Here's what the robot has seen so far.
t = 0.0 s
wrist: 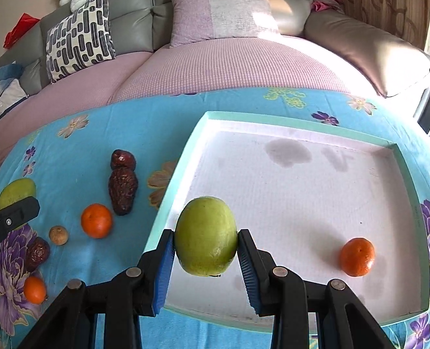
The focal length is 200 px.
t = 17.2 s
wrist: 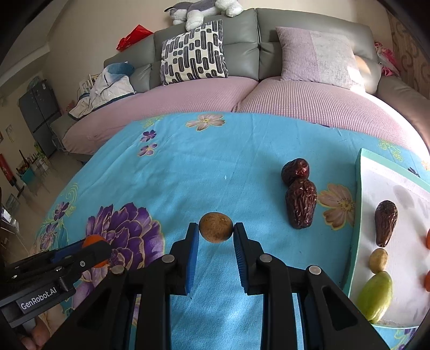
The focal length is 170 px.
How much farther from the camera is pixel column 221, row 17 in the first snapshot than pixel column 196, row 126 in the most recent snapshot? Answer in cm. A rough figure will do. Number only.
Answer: 20
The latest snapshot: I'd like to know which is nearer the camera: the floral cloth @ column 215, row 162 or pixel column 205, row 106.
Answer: floral cloth @ column 215, row 162
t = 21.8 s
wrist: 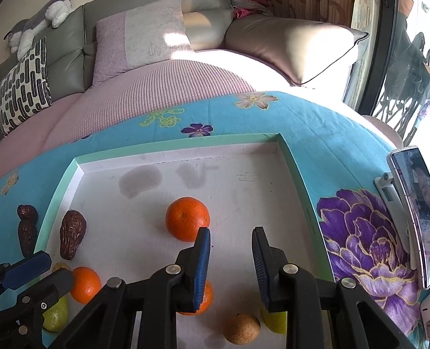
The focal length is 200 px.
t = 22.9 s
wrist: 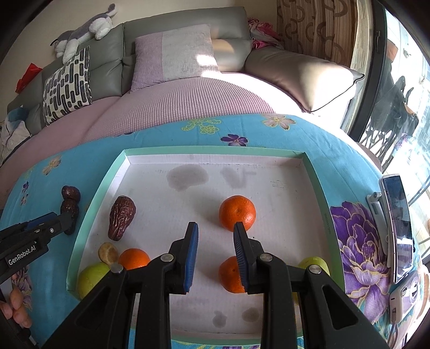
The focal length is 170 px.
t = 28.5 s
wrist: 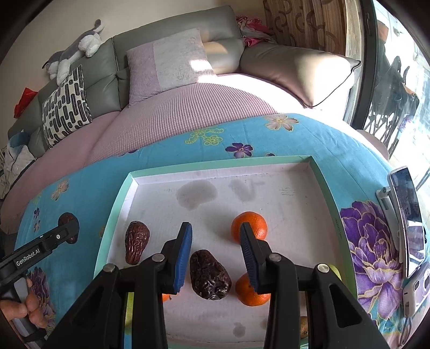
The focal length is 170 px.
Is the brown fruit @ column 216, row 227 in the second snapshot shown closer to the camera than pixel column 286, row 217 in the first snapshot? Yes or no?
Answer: yes
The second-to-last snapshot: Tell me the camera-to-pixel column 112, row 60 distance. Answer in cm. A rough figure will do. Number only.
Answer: 63
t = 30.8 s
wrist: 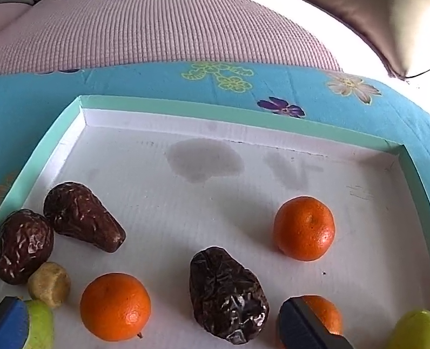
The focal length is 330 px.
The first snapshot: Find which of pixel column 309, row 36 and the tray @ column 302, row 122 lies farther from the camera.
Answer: pixel column 309, row 36
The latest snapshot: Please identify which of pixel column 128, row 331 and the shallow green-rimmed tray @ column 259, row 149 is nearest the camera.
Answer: pixel column 128, row 331
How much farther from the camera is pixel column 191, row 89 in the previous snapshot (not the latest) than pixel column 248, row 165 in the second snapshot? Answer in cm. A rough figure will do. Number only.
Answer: 31
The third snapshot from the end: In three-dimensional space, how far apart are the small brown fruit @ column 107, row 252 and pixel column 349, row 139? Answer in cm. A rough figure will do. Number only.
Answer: 51
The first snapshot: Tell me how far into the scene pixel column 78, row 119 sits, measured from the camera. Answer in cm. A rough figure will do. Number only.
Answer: 36
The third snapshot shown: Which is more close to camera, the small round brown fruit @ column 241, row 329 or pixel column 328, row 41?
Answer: small round brown fruit @ column 241, row 329
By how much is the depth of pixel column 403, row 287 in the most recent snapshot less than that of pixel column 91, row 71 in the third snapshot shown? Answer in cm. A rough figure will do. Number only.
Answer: 50
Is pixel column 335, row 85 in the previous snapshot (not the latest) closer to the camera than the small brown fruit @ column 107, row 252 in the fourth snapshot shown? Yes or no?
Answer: no
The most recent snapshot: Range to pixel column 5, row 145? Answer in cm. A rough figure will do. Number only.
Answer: 26
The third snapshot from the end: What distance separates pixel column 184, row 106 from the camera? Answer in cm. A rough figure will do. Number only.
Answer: 40
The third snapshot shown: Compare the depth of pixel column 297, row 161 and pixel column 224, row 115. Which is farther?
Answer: pixel column 224, row 115
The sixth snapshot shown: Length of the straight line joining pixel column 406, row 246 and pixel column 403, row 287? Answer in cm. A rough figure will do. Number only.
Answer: 4
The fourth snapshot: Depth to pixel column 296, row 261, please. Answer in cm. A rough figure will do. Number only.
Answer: 15
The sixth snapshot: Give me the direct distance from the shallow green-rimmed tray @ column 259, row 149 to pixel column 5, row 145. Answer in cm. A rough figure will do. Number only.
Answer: 23
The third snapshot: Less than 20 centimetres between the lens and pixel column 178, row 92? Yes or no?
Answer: no
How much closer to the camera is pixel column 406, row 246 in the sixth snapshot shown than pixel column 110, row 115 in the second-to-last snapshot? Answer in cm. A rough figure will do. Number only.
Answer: 50
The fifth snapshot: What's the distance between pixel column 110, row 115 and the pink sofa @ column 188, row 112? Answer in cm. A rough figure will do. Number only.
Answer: 62
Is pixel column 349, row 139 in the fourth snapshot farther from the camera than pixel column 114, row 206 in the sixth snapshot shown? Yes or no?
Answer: yes
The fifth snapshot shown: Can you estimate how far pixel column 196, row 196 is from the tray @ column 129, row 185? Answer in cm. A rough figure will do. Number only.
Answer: 11
